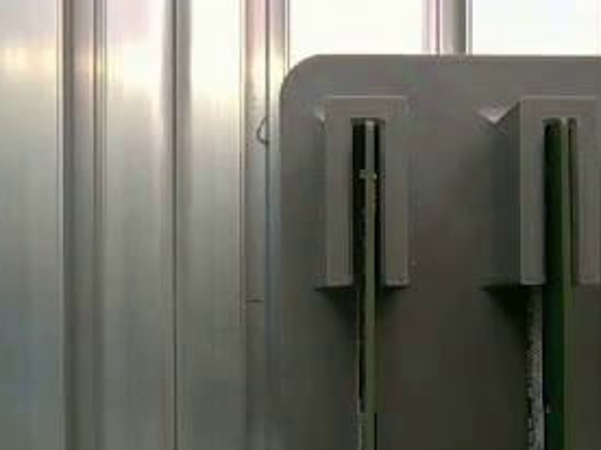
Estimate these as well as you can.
Of the ram near [366, 333] and the spot at pixel [292, 253], the one farther from the camera is the spot at pixel [292, 253].
The grey holder near [464, 442] has a depth from the camera of 17.8 centimetres.
Along the camera's viewing axis, the spot at pixel [162, 383] is 18.8 centimetres out.
In this image, the depth of the spot at pixel [216, 368] is roughly 18.8 centimetres.
